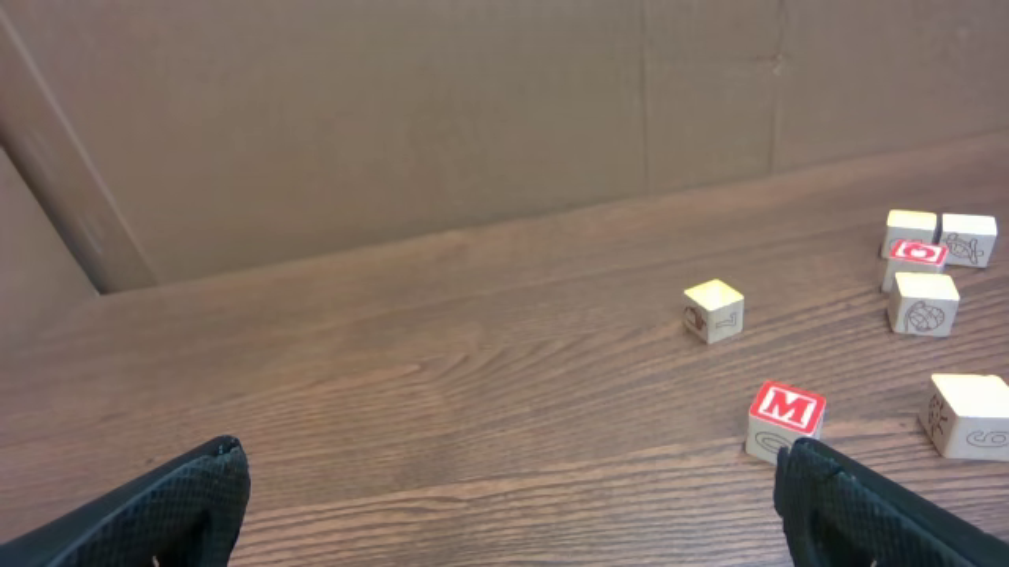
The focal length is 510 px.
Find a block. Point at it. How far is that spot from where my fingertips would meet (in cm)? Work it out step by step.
Where the fingertips would meet: at (501, 466), depth ≈ 9.5 cm
Block: at (965, 408), depth ≈ 24.5 cm
Forward = object depth - fingertip depth = 24.5 - 9.5 = 15.0 cm
Right of the fingertips ≈ 22.3 cm
Down from the fingertips ≈ 2.6 cm
Total distance = √(forward² + right² + down²) = √(15.0² + 22.3² + 2.6²) = 27.0 cm
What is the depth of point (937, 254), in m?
0.36
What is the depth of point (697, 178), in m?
0.61
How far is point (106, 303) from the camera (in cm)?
63.3
